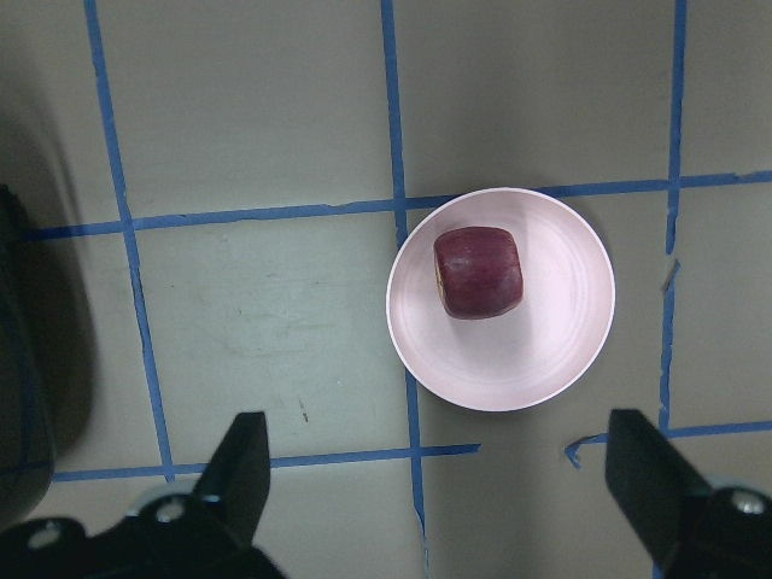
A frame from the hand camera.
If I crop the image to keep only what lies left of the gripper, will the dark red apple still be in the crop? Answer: no
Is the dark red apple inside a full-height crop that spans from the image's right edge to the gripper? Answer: yes
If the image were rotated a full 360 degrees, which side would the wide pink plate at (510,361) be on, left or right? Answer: right
